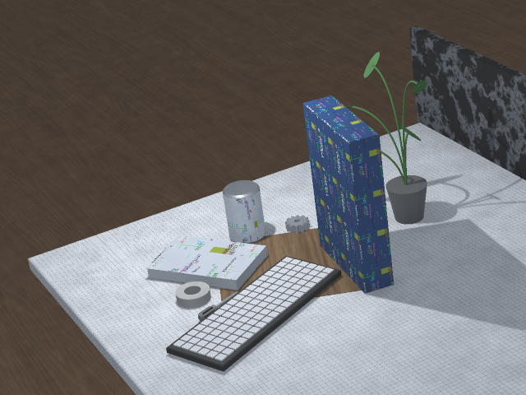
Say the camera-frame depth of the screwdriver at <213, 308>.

Approximately 2.58 m

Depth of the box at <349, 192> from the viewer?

Approximately 2.52 m

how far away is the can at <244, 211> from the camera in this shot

Approximately 2.78 m

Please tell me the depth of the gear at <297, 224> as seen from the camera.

Approximately 2.83 m

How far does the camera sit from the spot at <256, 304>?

Approximately 2.57 m

